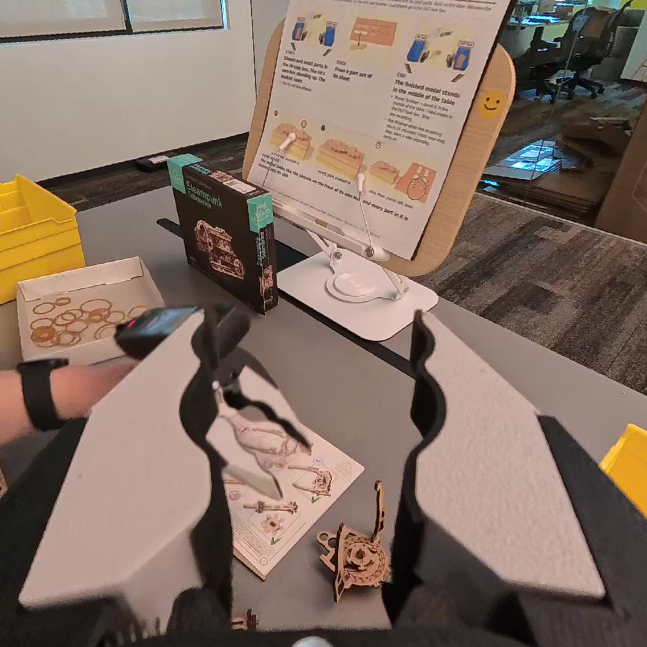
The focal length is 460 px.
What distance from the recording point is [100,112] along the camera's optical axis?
2924mm

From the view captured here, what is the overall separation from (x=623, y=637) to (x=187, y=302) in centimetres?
67.1

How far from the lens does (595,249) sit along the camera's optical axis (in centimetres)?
241.3

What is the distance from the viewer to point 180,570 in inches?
2.60

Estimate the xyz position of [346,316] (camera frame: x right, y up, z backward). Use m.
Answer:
(0.033, 0.008, -0.655)

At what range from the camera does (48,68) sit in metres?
2.641

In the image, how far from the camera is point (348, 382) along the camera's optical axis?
21.87 inches

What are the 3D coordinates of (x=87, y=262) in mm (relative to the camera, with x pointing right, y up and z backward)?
(-387, 98, -757)

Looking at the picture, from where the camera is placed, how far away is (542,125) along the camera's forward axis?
14.399 ft

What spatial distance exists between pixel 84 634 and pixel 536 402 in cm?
56.4

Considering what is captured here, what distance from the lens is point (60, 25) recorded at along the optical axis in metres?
2.656

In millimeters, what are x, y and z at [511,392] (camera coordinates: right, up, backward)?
(40, -15, -97)

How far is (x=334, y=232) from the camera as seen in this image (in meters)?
0.562

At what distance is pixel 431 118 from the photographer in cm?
48.1
